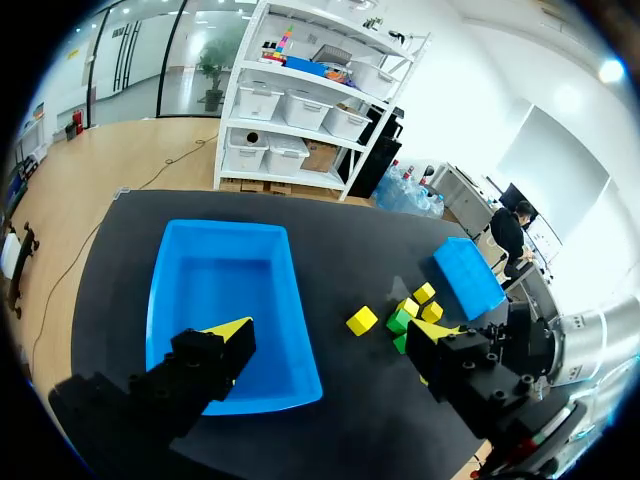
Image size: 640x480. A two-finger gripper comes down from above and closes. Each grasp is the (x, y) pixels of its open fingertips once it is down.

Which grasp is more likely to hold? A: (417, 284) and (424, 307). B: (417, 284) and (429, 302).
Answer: B

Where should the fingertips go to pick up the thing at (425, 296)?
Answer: [[414, 285], [429, 303]]

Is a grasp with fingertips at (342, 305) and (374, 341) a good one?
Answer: Yes

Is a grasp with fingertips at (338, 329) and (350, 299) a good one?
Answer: No

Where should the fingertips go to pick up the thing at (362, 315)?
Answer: [[347, 311], [370, 334]]

